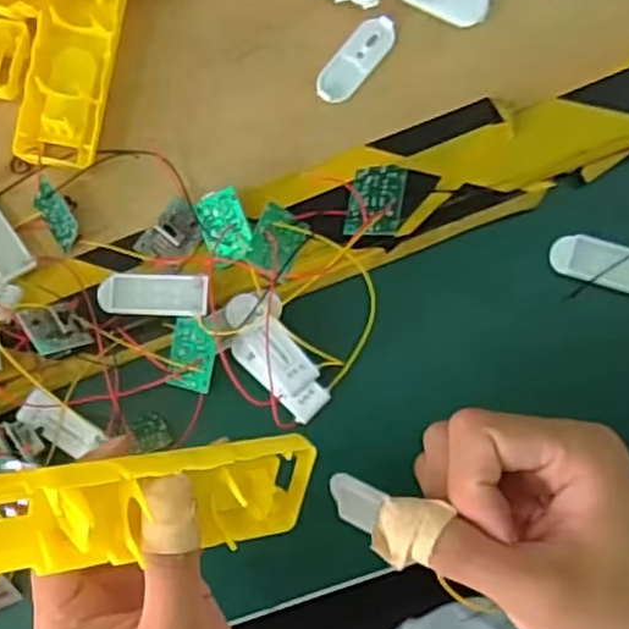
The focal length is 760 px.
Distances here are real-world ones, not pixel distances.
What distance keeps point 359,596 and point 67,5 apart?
42.6cm

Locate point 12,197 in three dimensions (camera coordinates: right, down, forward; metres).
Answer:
(-0.163, -0.063, 0.404)

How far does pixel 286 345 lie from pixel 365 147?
0.354 ft

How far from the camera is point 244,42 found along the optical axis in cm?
41.5

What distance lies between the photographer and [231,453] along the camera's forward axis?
27.4 centimetres

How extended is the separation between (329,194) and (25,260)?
0.160 m

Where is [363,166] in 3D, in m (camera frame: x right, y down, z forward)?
(0.022, -0.072, 0.400)

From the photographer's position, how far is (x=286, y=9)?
0.416 m

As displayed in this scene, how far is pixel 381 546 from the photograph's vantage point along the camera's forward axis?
0.274m

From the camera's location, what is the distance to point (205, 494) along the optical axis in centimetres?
28.1

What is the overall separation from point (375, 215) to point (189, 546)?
0.631 feet

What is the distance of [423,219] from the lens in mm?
403

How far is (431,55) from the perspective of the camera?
1.365ft

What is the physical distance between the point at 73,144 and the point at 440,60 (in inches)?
7.56

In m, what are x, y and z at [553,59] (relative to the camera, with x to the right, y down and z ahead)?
(0.116, -0.124, 0.419)

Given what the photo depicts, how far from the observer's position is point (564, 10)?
1.384 ft

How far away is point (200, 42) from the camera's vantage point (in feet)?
1.367
